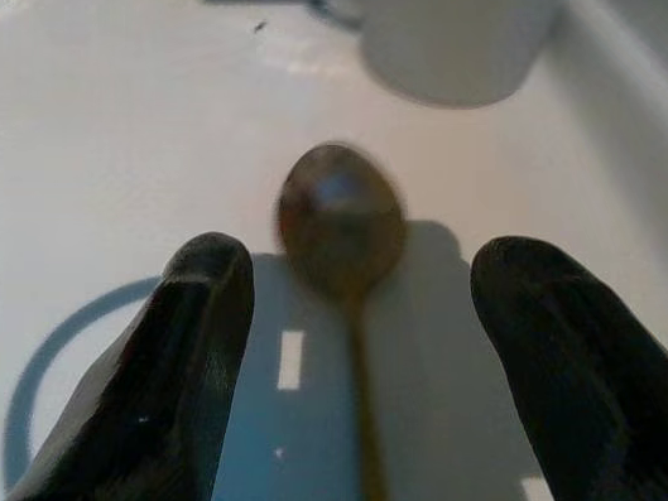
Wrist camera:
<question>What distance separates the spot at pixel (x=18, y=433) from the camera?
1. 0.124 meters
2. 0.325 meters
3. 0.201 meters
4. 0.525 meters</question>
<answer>1. 0.124 meters</answer>
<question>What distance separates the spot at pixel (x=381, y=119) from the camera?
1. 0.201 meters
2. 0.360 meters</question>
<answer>1. 0.201 meters</answer>
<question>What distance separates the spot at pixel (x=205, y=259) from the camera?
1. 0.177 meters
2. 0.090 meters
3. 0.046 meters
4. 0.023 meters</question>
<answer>2. 0.090 meters</answer>
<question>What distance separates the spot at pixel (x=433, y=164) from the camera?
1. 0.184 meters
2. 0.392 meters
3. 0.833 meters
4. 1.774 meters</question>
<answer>1. 0.184 meters</answer>
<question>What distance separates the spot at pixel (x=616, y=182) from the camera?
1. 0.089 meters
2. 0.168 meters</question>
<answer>2. 0.168 meters</answer>
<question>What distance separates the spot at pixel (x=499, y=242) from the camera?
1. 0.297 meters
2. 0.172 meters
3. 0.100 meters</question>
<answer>3. 0.100 meters</answer>
